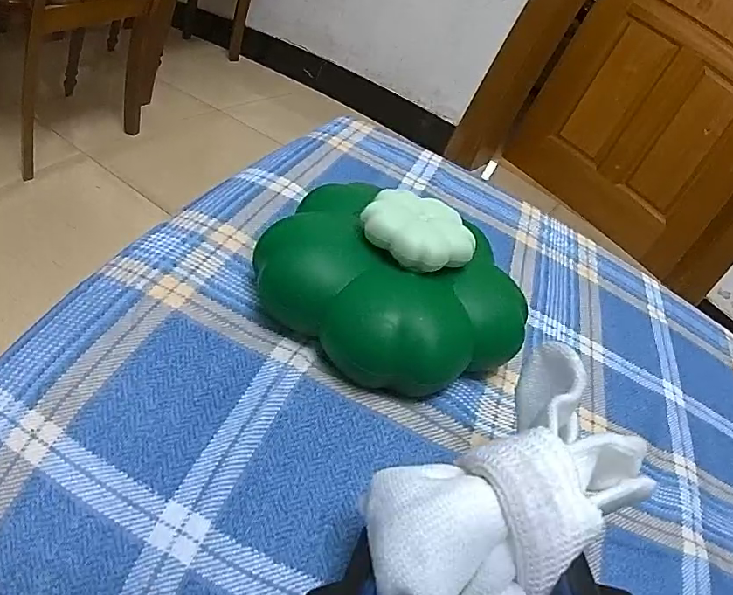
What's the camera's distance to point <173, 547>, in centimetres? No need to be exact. ~11 cm.
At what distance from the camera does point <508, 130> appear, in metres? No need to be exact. ~1.92 m.
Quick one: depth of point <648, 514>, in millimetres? ~155 mm.
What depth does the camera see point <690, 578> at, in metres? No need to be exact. ~0.14 m.
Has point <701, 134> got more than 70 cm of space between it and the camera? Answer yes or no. Yes.
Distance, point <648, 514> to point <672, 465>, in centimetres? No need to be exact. ~3 cm.
